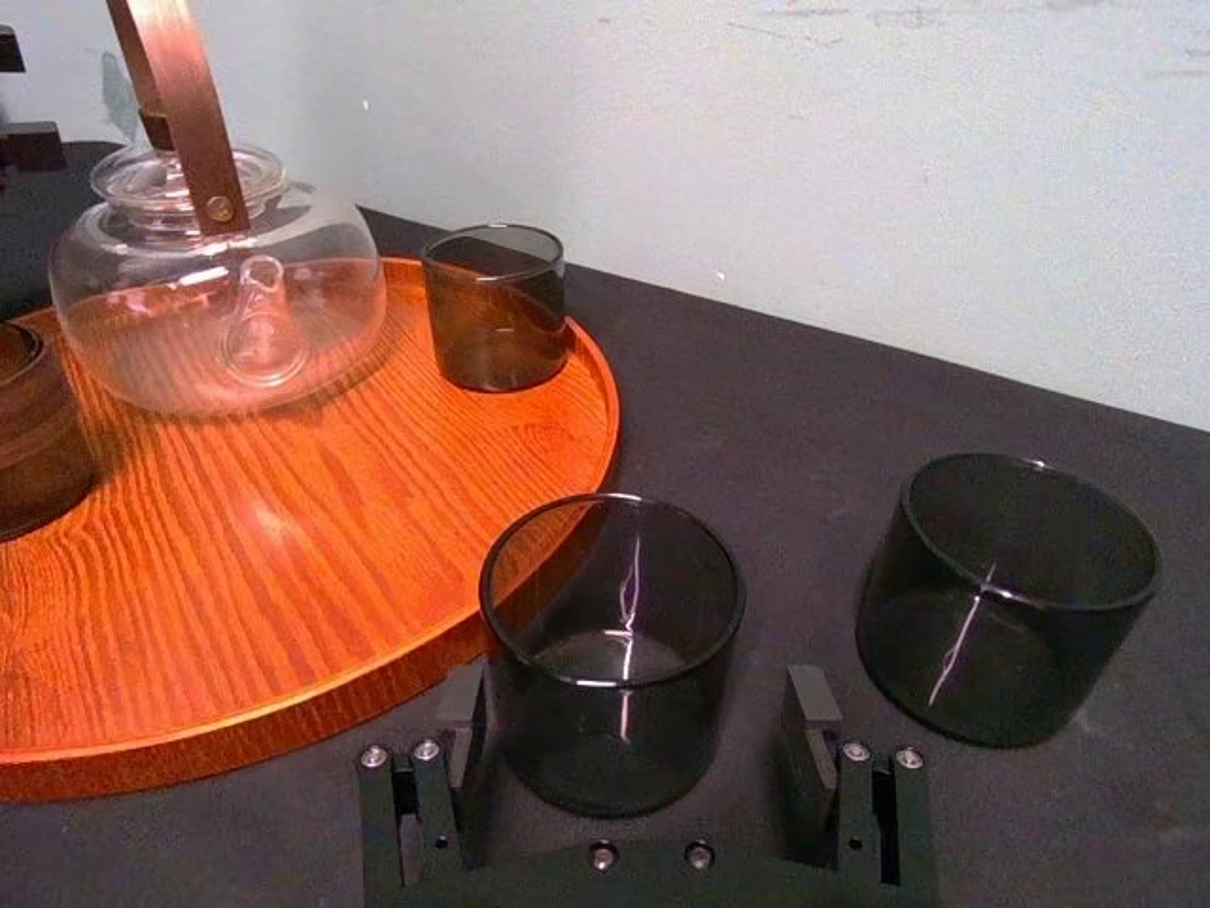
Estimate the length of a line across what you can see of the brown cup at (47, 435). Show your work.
Actual size ~ 6.5 cm
Opposite edges: (47, 347), (47, 521)
Apparent size = 521 - 347 = 174 px
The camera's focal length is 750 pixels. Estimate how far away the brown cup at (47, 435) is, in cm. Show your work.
Depth = focal length * actual size / apparent size = 750 * 6.5 / 174 = 28.0 cm
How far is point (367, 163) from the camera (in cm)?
57.3
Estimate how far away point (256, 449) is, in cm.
31.9
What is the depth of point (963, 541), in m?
0.24
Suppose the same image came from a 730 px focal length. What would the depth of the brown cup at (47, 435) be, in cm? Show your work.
Depth = focal length * actual size / apparent size = 730 * 6.5 / 174 = 27.3 cm
